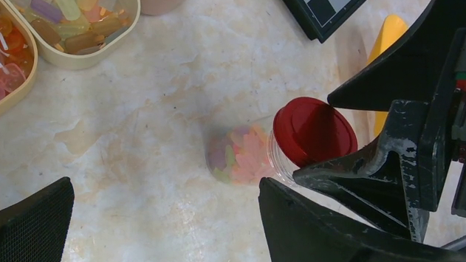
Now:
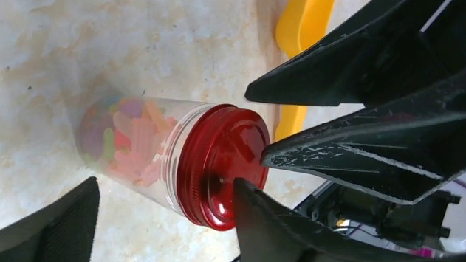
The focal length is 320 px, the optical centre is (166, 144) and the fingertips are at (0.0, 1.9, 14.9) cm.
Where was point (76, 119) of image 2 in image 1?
[201, 131]
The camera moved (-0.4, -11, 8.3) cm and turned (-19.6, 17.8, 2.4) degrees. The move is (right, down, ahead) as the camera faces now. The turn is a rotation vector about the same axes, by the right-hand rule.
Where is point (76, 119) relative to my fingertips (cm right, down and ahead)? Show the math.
In image 1: (201, 131)
Lens distortion: small
Corrected for the turn = (201, 131) rotated by (19.6, -17.8, -2.4) degrees = (95, 14)
Disparity in y = 14 - 119 = -105 px
Pixels from centre = 14 - 144 = -130 px
Depth = (focal length · move down - pixels from centre · move ahead) / disparity = (320 · (-11) - (-130) · 8.3) / (-105) = (-3520 - (-1079)) / (-105) = -2441 / (-105) = 23.2 cm
Right of the camera = (x - centre x) · depth / focal length = (76 - 166) · 23.2 / 320 = -6.5 cm
Down from the camera = (y - centre y) · depth / focal length = (119 - 144) · 23.2 / 320 = -1.8 cm
From the fingertips = (right, down, depth) - fingertips = (-6.5, -1.8, 23.2) - (0.0, 1.9, 14.9) = (-6.5, -3.7, 8.3) cm
Would closing now pinch that exact spot? no
